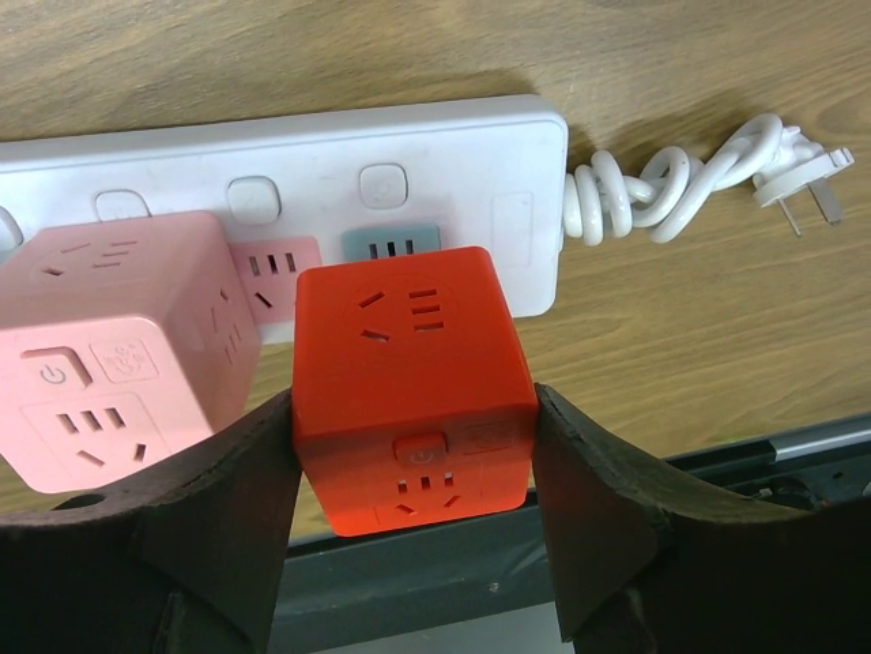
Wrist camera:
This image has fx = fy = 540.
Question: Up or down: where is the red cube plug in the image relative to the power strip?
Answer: Down

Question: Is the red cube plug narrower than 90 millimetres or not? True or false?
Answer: True

